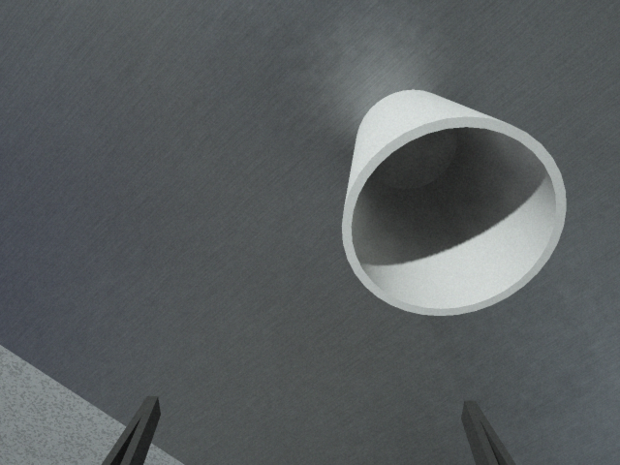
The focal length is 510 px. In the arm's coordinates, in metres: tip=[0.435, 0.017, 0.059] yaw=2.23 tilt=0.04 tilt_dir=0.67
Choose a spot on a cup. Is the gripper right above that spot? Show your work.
Cup: pixel (448, 205)
Spot straight below the gripper: (313, 196)
Gap right in the picture ≈ 0.058 m
Gap up in the picture ≈ 0.008 m
Picture right, in the arm's axes = (cos(yaw), sin(yaw)) = (cos(2.23), sin(2.23)) = (-0.612, 0.790)
Picture up, in the arm's axes = (-sin(yaw), cos(yaw)) = (-0.790, -0.612)
Move = gap right · picture right + gap up · picture up = 0.058 · (-0.612, 0.790) + 0.008 · (-0.790, -0.612) = (-0.042, 0.041) m
New position = tip + move = (0.435, 0.017) + (-0.042, 0.041) = (0.393, 0.058) m
Distance to move = √((-0.042)² + 0.041²) = 0.059 m
Lined up (within 0.02 m)? 0.059 ≥ 0.02, so no
